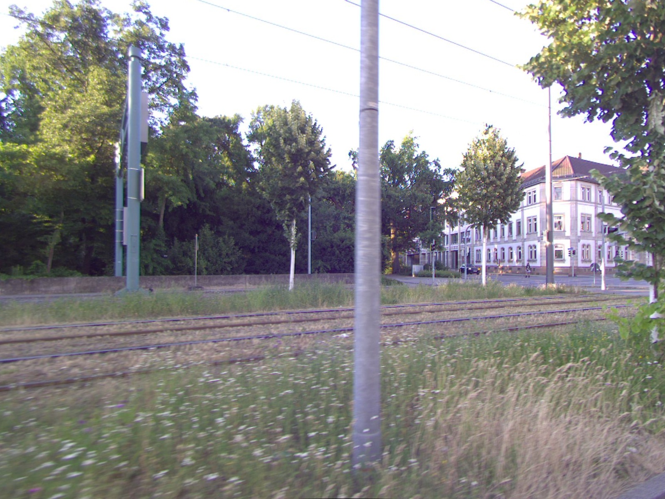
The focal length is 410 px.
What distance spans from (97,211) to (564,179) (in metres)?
52.4

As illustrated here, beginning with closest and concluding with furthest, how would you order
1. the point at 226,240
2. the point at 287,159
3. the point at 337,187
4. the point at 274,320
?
1. the point at 274,320
2. the point at 287,159
3. the point at 226,240
4. the point at 337,187

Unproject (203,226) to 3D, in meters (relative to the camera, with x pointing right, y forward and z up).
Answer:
(-7.73, 25.00, 1.32)

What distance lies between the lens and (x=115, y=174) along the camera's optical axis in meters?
22.0

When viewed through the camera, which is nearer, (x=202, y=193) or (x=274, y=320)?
(x=274, y=320)

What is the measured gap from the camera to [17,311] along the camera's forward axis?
29.3 ft

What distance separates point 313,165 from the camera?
1434 centimetres

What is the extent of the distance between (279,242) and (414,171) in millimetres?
31796

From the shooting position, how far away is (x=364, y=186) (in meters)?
2.65

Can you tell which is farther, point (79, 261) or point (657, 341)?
point (79, 261)

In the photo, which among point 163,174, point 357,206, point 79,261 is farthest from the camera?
point 79,261

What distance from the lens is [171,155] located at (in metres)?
25.4

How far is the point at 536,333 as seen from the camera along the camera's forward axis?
6161 mm

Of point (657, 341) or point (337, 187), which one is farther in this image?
point (337, 187)

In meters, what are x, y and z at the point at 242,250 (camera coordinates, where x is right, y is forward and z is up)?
(-5.83, 26.74, -0.05)

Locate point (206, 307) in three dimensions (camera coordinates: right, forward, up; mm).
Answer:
(-3284, 10813, -1451)

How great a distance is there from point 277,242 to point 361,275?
2488 cm

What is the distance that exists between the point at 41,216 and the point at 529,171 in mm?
61713

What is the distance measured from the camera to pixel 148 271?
24057mm

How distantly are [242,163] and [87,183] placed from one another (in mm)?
27901

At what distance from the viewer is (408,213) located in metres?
54.9

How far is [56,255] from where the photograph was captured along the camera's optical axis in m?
23.8

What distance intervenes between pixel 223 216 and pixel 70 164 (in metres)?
8.18
